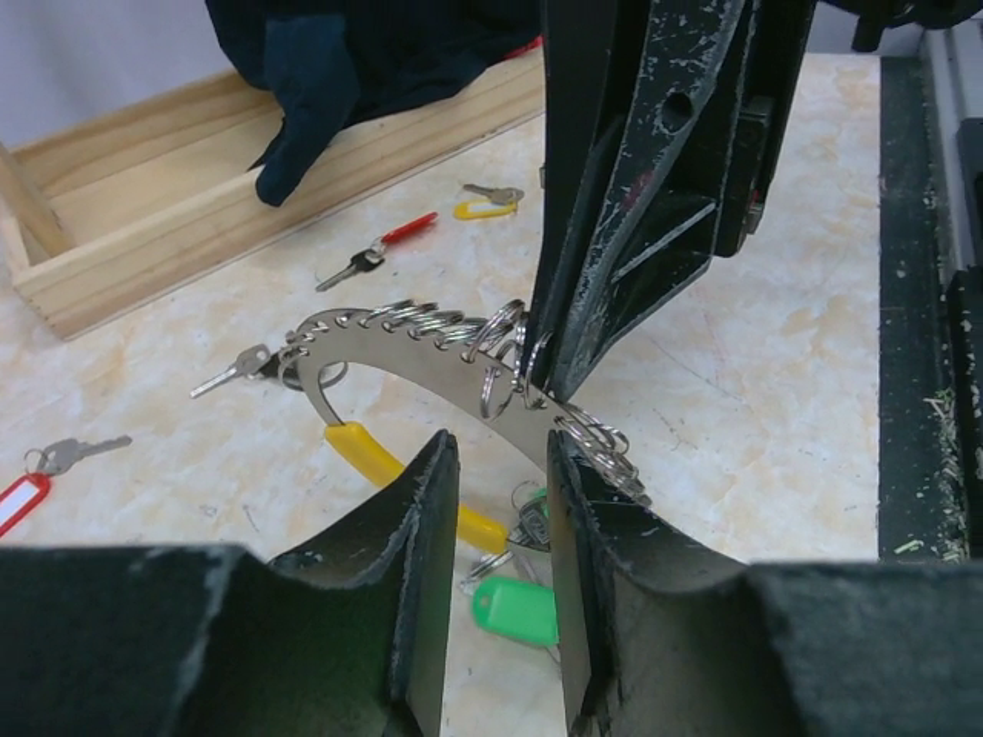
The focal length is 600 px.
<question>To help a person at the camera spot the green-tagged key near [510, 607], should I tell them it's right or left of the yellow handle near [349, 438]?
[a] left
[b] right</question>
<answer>b</answer>
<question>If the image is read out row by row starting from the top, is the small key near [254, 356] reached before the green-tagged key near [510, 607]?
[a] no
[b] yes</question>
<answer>b</answer>
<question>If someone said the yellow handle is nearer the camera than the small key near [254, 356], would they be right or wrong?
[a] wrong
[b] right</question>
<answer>b</answer>
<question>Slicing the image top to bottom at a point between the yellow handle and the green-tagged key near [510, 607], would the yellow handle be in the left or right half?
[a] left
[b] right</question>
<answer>a</answer>
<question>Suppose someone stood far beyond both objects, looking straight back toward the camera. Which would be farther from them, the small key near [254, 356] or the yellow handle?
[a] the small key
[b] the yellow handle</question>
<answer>b</answer>
